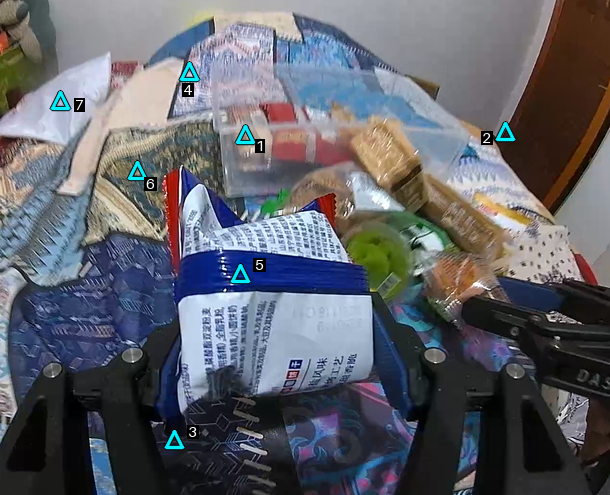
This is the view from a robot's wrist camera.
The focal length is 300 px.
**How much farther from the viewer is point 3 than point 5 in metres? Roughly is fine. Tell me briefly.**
Around 0.05 m deeper.

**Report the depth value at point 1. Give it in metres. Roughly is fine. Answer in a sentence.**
The camera is 0.20 m from point 1.

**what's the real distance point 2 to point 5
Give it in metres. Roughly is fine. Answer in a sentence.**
It's about 2.47 m.

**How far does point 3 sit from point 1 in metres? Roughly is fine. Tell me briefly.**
Somewhere around 0.21 m.

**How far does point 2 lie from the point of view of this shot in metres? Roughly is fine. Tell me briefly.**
Around 1.76 m.

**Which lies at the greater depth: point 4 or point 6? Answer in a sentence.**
My answer is point 4.

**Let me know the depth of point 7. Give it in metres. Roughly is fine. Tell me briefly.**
0.54 m.

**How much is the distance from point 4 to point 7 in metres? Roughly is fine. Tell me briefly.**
0.52 m or so.

